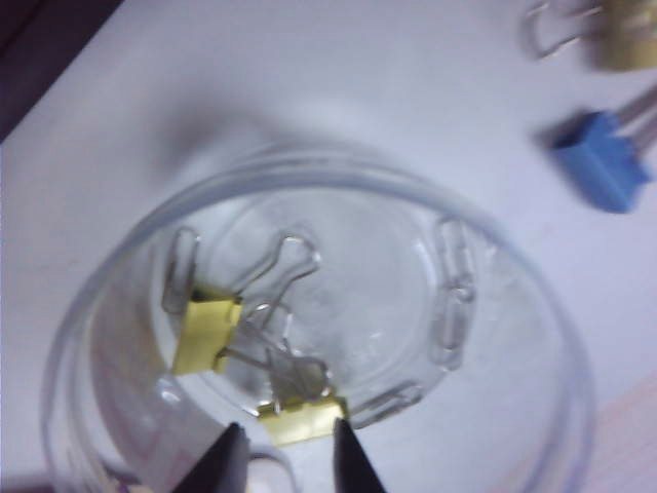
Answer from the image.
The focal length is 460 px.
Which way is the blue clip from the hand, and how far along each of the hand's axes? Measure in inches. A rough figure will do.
3 right, then 1 up, then 2 forward
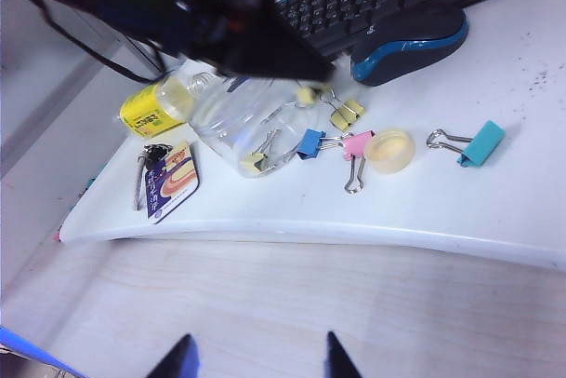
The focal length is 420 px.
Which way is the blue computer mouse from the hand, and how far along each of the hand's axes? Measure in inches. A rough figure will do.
3 right, then 0 up, then 10 forward
